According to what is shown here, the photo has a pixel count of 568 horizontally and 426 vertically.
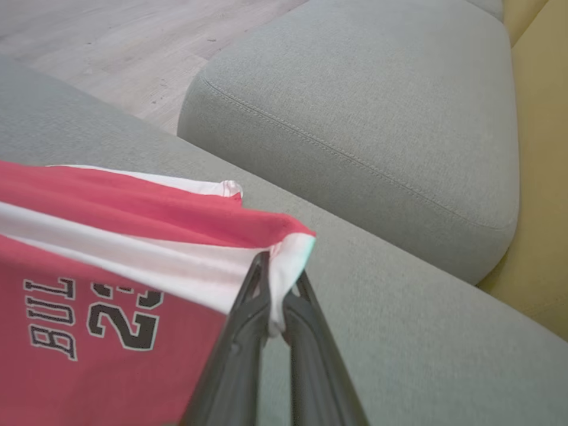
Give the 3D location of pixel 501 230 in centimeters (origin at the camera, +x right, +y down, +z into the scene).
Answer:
(30.3, 2.5, 41.2)

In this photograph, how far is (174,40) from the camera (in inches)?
45.79

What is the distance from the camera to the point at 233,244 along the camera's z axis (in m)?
0.136

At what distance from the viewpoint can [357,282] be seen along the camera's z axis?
0.798 feet

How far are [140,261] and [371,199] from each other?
1.161ft

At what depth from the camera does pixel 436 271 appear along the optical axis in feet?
0.960

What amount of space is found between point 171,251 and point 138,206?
0.045 m

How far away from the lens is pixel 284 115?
43.2cm

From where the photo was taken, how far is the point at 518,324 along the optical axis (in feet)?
0.907

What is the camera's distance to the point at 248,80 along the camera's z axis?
449 mm

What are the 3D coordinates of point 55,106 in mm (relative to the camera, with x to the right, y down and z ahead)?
(-232, -109, 291)

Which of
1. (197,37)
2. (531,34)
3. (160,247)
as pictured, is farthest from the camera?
(197,37)

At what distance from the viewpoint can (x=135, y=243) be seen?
0.405ft

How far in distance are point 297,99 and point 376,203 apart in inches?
7.45

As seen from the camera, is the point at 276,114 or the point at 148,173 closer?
the point at 148,173

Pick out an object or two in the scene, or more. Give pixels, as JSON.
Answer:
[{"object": "printed number", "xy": [95, 322]}]

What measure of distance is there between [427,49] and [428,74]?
0.126m

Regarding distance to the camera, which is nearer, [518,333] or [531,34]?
[518,333]
